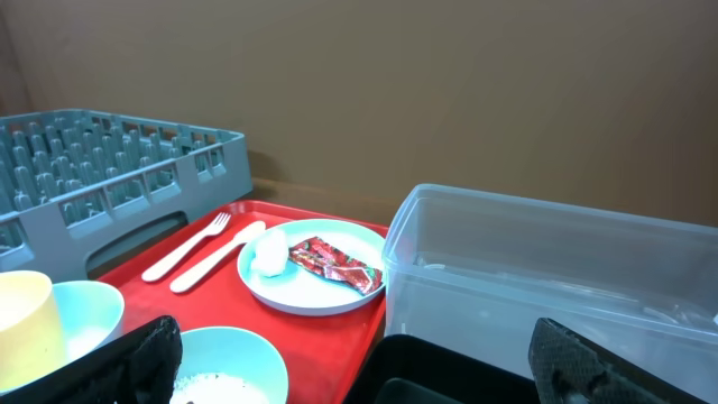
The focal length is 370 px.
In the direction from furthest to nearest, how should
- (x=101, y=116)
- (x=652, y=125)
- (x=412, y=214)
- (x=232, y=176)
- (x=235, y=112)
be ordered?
(x=101, y=116), (x=235, y=112), (x=232, y=176), (x=652, y=125), (x=412, y=214)

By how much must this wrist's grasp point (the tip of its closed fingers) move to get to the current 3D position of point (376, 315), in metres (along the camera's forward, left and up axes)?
(0.265, -0.021, -0.079)

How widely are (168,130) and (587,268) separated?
2.363 feet

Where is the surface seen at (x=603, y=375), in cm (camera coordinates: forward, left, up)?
(6.8, -4.6, -3.3)

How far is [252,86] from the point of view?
0.659 meters

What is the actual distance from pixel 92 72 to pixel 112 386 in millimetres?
932

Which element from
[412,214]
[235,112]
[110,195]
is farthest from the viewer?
[235,112]

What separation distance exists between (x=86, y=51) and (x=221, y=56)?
1.120 feet

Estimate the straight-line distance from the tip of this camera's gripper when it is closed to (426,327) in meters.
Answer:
0.219

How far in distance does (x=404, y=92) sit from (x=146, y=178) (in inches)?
15.28

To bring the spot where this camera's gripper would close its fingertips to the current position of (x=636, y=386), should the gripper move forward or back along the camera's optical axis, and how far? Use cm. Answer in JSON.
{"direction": "back", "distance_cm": 3.4}

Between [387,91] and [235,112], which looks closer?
[387,91]

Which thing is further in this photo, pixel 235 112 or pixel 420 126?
pixel 235 112

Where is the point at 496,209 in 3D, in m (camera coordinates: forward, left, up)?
(0.410, -0.159, -0.010)

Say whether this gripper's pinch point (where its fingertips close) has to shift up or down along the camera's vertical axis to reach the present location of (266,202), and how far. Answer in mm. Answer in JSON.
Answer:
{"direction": "up", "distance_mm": 32}

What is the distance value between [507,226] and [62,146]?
2.717ft

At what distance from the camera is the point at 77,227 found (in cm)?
39.3

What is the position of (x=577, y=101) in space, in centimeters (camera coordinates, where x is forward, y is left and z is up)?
(49.8, -30.6, 13.7)

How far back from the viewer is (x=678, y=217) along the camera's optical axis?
510 millimetres

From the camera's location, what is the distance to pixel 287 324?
14.00 inches

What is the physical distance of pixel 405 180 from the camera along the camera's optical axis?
0.628 metres

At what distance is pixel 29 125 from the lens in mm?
710

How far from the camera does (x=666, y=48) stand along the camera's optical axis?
445 millimetres

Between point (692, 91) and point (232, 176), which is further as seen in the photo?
point (232, 176)

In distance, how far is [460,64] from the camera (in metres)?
0.530

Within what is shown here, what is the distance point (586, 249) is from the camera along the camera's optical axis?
1.308ft

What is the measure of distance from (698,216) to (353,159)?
509 mm
